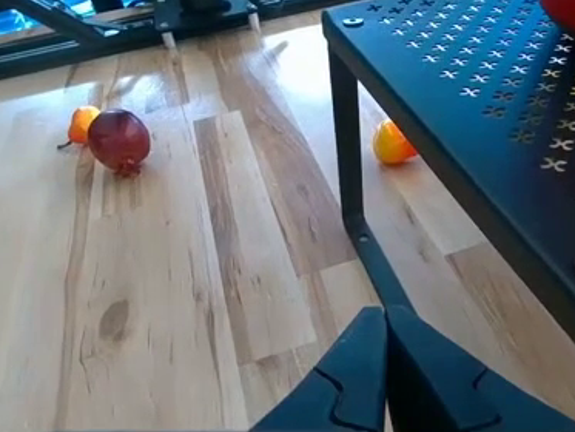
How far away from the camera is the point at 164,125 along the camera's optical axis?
485mm

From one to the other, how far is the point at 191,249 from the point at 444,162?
0.744 feet

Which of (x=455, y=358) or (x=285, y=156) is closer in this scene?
(x=455, y=358)

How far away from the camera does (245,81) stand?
532 mm

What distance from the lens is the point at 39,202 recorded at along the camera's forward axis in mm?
420

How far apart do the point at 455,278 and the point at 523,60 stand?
0.449 ft

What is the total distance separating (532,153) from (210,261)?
231 mm

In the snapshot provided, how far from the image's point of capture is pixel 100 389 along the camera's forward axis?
270 mm

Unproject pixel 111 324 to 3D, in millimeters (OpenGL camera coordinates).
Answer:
(-102, -64, -303)

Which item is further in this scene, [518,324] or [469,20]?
[518,324]

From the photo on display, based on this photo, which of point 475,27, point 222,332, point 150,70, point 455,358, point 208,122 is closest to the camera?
point 455,358

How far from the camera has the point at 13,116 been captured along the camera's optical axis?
557 mm

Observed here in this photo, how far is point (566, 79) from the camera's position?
166 millimetres

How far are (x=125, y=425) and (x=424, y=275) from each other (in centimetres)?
17.7

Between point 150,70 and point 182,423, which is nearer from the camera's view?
point 182,423

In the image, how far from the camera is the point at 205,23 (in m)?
0.639

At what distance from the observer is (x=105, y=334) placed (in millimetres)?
299

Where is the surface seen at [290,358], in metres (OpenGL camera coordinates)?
(0.002, -0.075, -0.261)

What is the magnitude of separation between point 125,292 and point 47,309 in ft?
0.160

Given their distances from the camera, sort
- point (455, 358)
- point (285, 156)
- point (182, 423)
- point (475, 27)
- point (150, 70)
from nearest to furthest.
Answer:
point (455, 358), point (475, 27), point (182, 423), point (285, 156), point (150, 70)

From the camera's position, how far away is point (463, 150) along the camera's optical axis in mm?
145

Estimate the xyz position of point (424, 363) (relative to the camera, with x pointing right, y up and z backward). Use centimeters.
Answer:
(2.1, -2.3, -7.4)
